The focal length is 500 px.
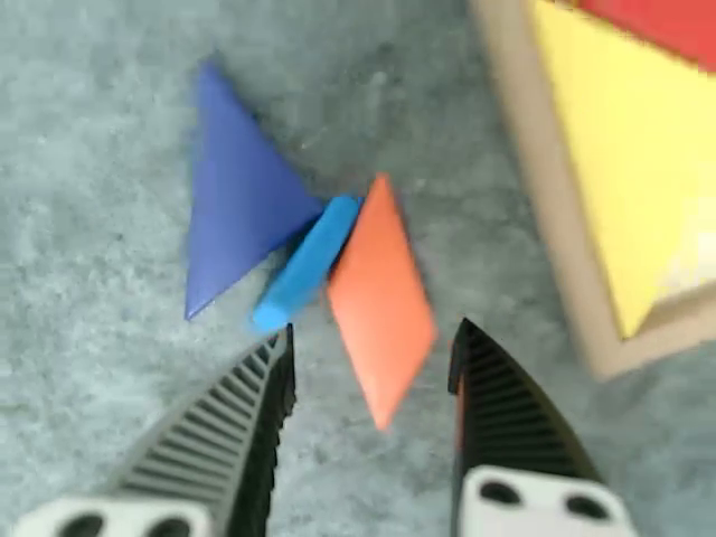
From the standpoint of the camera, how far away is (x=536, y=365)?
160 millimetres

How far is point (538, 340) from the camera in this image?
0.516ft

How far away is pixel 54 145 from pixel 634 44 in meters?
0.155

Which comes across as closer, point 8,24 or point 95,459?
point 8,24

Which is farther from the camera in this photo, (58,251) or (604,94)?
(58,251)

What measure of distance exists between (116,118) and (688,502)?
0.221 m

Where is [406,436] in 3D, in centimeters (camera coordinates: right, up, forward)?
(1.7, -5.5, 16.7)

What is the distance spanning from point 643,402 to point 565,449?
9.8cm

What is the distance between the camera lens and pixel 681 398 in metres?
0.163

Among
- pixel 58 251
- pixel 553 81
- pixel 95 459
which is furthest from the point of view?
pixel 95 459

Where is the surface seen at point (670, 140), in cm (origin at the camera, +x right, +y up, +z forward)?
(8.2, 3.3, 13.1)

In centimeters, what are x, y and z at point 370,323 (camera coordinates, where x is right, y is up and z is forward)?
(0.5, -1.6, 14.6)

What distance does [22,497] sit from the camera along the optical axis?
174 mm

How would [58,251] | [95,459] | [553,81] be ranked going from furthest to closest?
[95,459], [58,251], [553,81]

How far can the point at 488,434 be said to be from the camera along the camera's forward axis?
9.0 cm

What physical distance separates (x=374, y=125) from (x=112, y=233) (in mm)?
82

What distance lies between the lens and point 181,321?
0.155 meters

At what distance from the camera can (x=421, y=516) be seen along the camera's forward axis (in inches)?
6.81

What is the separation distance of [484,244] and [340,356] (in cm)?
5.6

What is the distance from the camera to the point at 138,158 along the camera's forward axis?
142 mm

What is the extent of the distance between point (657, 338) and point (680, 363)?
0.070 feet

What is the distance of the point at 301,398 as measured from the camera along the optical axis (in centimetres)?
16.4
